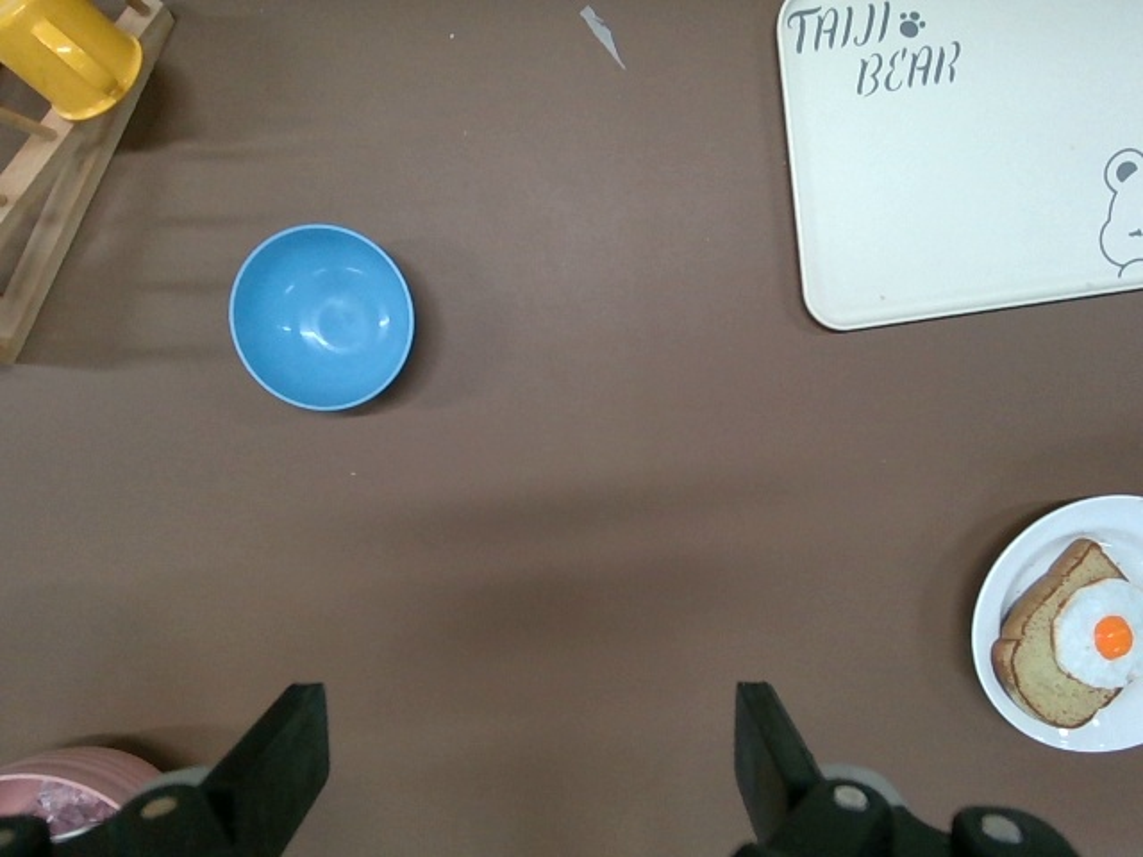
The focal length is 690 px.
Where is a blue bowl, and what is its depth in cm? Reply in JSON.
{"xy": [318, 299], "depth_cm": 54.6}
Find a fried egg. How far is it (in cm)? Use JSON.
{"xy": [1097, 629], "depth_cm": 54.5}
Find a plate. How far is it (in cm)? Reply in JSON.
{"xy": [1109, 522], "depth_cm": 56.3}
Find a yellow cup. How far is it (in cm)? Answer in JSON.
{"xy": [61, 45], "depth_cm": 44.1}
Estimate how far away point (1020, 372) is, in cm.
56.7
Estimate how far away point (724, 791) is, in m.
0.607
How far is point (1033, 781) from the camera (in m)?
0.609
